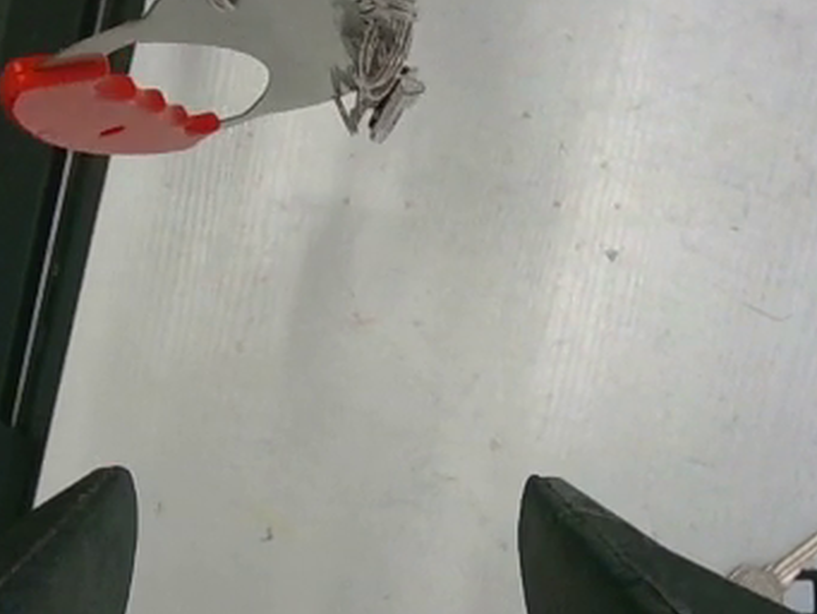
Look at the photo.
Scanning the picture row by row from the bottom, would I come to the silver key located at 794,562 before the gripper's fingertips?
yes

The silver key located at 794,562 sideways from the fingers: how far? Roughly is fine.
19 cm to the right

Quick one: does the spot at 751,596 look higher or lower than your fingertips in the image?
lower

